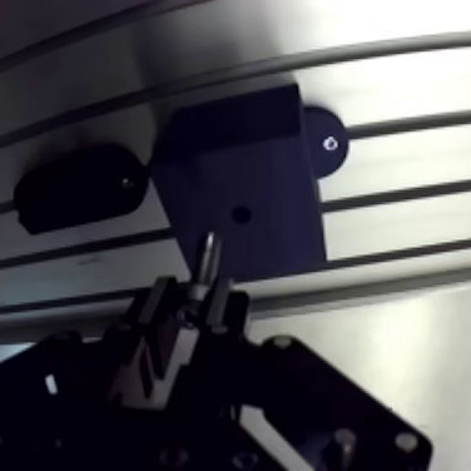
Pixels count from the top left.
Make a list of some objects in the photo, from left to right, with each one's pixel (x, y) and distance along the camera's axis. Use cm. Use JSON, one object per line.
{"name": "black plastic part", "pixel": [98, 183], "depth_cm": 29.0}
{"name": "dark blue block", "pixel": [238, 169], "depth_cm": 22.1}
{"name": "black plastic part", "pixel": [327, 138], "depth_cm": 27.3}

